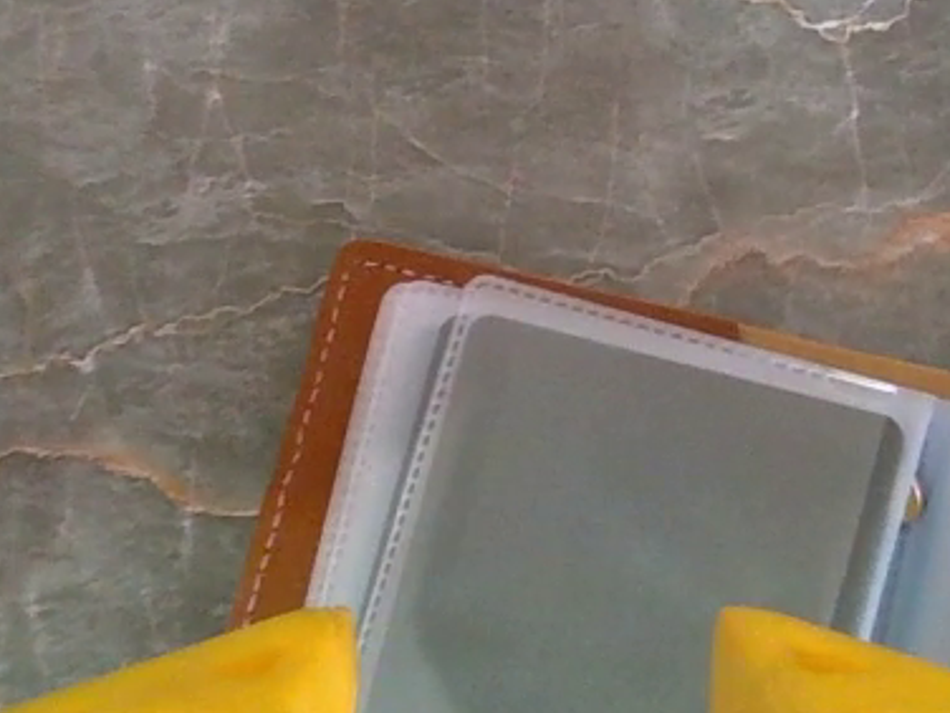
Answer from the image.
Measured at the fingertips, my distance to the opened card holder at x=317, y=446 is 6 cm.
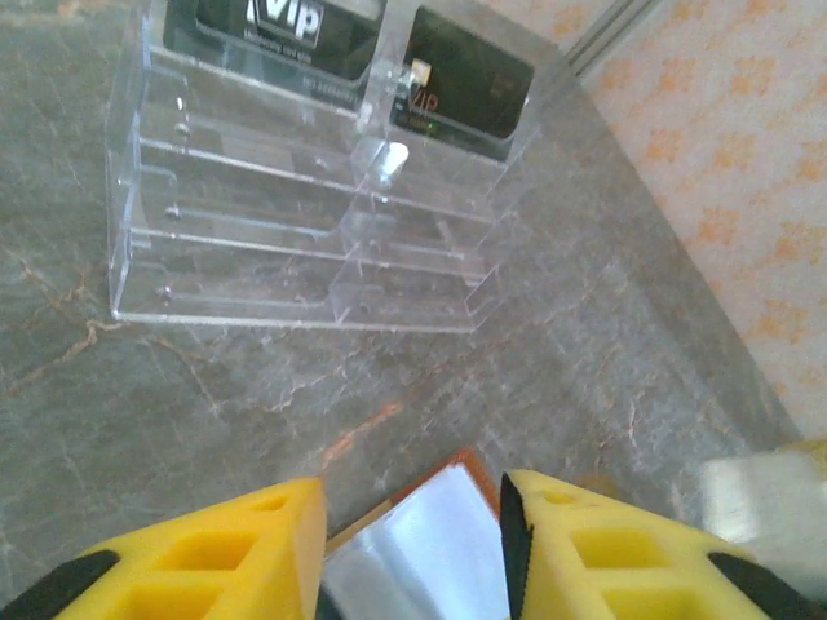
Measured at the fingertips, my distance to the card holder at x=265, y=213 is 17 cm.
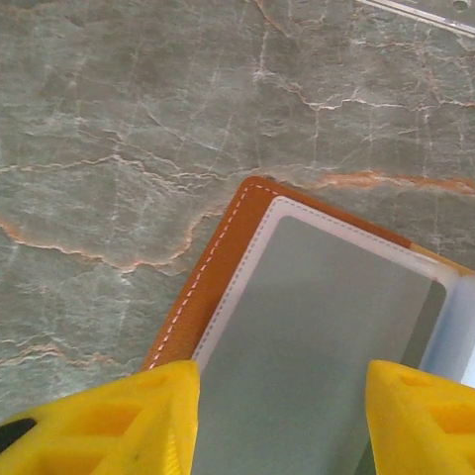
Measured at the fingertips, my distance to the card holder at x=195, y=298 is 4 cm.
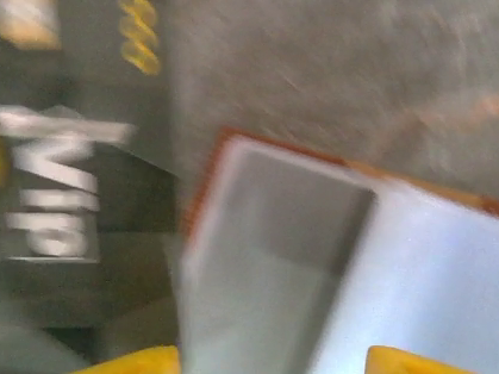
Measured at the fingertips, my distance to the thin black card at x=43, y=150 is 6 cm.
